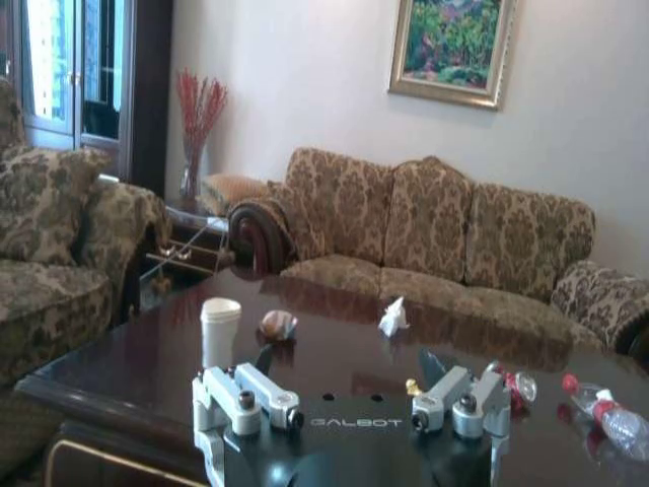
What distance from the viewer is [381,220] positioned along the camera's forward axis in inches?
87.20

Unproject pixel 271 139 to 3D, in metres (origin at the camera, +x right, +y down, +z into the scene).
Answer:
(-0.466, -0.641, 2.609)

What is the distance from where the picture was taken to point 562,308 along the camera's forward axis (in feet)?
6.251

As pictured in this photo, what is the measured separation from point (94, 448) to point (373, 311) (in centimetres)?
78.1

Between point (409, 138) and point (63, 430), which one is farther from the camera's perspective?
point (409, 138)

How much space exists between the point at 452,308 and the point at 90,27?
2.826 m

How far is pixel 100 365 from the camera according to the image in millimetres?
600

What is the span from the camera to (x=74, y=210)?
1.218 meters

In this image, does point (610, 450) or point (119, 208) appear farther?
point (119, 208)

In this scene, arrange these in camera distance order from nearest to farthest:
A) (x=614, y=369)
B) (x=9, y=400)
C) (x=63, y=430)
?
(x=63, y=430) < (x=9, y=400) < (x=614, y=369)

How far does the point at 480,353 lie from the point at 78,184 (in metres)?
1.478

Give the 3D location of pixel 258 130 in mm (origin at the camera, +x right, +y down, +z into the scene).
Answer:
(-573, -699, 2620)

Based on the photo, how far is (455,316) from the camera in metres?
1.204

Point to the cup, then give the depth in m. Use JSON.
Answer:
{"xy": [221, 327], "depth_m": 0.626}

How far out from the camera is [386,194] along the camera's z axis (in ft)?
7.331

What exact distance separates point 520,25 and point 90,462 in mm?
2817

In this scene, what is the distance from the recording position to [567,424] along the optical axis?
68.0 centimetres

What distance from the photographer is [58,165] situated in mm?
1238
